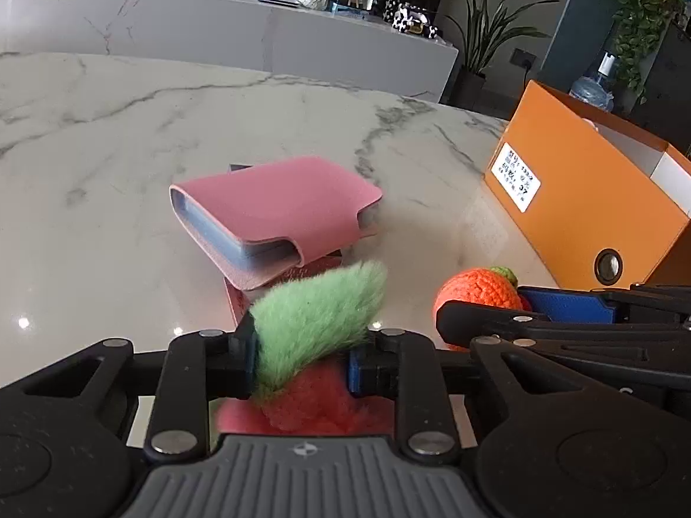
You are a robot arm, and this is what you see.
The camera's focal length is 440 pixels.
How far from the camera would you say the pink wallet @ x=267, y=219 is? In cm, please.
21.5 cm
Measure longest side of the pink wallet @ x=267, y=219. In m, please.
0.104 m
